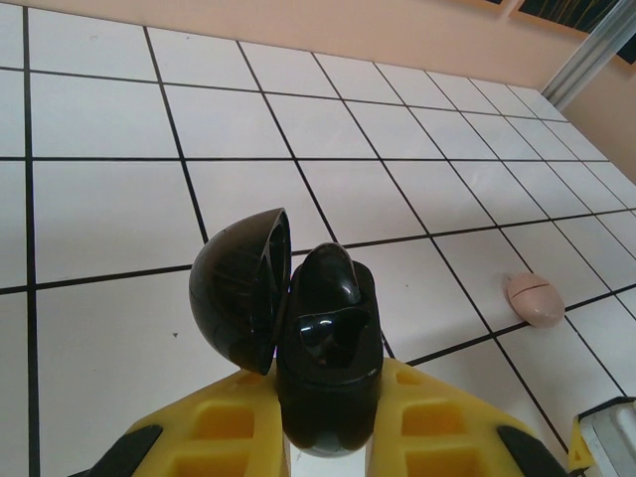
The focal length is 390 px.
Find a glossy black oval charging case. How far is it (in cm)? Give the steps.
Position in the image: (321, 320)
Edge pixels: (225, 230), (375, 409)
Size in the image = √((375 - 225)² + (409 - 230)²) = 234 px
Actual size ≈ 4.6 cm
Depth = focal length × actual size / size in the image = 390 × 4.6 / 234 = 7.7 cm
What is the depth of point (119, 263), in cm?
23.7
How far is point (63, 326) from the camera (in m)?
0.20
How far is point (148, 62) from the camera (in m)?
0.37
